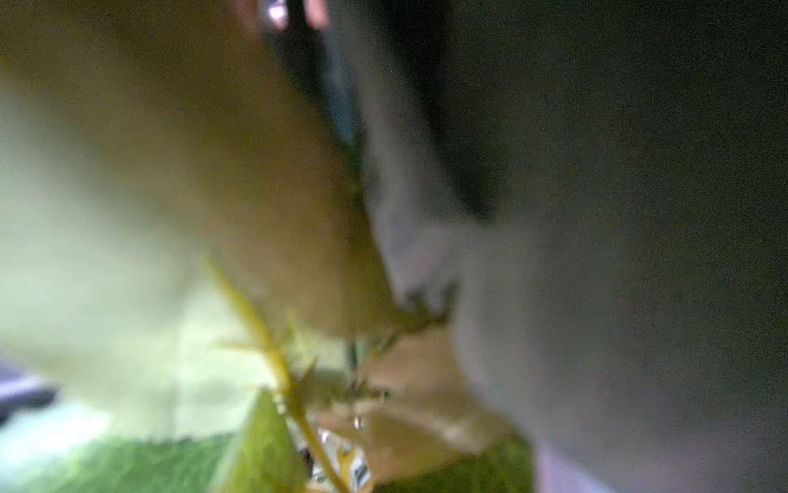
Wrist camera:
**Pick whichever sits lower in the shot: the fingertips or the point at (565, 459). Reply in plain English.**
The point at (565, 459) is lower in the shot.

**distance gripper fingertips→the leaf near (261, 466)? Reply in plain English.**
The separation between the fingertips and the leaf near (261, 466) measures 39 millimeters.

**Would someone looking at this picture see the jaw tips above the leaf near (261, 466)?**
Yes.

